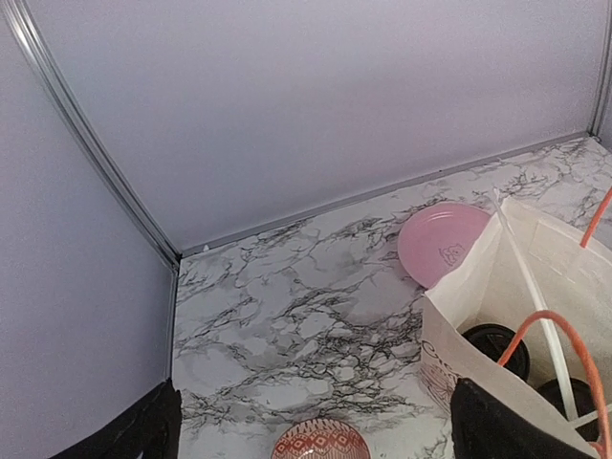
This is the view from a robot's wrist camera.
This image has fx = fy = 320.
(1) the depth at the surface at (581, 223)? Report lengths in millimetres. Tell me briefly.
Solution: Looking through the camera, the surface at (581, 223) is about 474 millimetres away.
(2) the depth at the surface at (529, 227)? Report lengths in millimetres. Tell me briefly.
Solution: Looking through the camera, the surface at (529, 227) is about 217 millimetres away.
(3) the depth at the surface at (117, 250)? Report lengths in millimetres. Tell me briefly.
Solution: Looking through the camera, the surface at (117, 250) is about 524 millimetres away.
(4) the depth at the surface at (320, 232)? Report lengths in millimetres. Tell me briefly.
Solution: Looking through the camera, the surface at (320, 232) is about 631 millimetres away.
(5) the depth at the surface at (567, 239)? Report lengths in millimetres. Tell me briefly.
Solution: Looking through the camera, the surface at (567, 239) is about 193 millimetres away.
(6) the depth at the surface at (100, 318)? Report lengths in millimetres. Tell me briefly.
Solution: Looking through the camera, the surface at (100, 318) is about 424 millimetres away.
